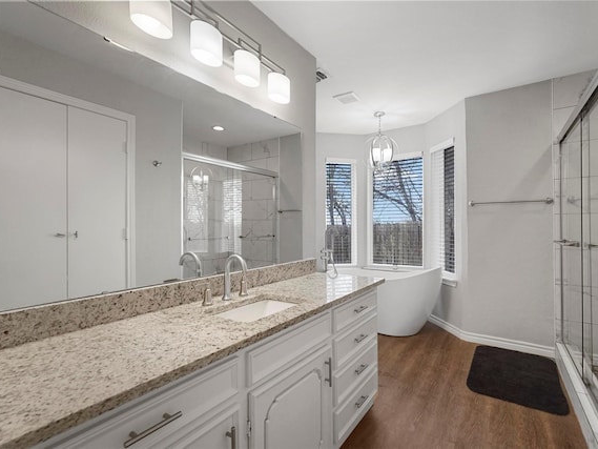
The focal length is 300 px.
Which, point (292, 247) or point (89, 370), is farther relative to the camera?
point (292, 247)

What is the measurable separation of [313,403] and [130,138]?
1394 millimetres

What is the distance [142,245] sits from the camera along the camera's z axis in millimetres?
1323

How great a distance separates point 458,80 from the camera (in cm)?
272

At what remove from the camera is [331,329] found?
1505mm

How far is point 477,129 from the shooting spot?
9.92ft

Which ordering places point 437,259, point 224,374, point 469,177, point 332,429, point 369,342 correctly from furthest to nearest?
point 437,259
point 469,177
point 369,342
point 332,429
point 224,374

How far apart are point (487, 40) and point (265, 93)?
1.67 metres

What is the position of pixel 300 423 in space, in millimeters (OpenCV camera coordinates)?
(7, 842, 1269)

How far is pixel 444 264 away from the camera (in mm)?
3599

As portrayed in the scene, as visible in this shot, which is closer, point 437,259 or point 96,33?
point 96,33

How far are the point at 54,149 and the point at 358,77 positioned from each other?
95.2 inches

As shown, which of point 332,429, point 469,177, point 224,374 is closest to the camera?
point 224,374

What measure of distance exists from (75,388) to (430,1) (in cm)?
239

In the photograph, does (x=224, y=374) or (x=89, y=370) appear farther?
(x=224, y=374)

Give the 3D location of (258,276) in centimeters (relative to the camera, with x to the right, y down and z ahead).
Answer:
(-25, 32, 189)

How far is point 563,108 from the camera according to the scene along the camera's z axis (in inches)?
104

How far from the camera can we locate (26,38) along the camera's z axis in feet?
3.31

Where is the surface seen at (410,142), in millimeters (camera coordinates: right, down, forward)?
(1525, -1116, 4003)

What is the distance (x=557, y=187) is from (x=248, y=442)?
3.23 meters

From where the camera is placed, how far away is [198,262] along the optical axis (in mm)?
1584

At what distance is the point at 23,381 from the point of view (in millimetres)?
741

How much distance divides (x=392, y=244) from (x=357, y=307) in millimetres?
2630
